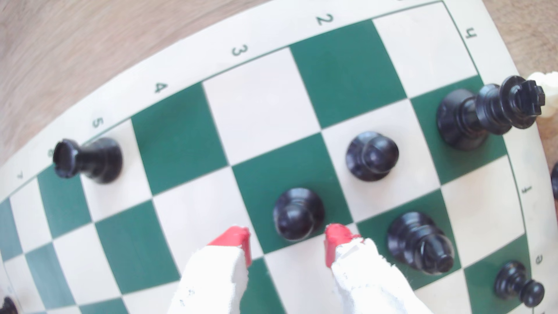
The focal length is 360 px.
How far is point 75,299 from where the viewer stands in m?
0.144

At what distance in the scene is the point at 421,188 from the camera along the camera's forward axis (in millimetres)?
133

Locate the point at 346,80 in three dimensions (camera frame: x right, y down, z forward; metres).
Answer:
(0.021, -0.033, 0.137)

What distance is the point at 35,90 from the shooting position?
0.496 feet

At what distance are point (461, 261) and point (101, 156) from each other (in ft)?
0.516

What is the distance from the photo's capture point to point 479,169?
13.1 centimetres

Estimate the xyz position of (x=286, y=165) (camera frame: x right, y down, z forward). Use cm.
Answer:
(-0.3, 0.0, 13.7)

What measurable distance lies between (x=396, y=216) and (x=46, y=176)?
0.173 metres

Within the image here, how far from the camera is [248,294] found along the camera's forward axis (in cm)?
13.7

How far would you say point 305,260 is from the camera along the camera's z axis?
0.135 m

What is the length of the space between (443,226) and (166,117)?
0.122 metres

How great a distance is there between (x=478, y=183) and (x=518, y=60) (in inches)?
2.57

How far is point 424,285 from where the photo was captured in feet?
0.431

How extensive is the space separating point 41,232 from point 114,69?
100 millimetres

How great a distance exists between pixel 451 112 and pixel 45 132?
0.197m

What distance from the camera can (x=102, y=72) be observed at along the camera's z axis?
147mm

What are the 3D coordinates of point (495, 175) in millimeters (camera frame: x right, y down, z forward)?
(86, 5, 130)

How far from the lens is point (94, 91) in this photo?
0.146 meters
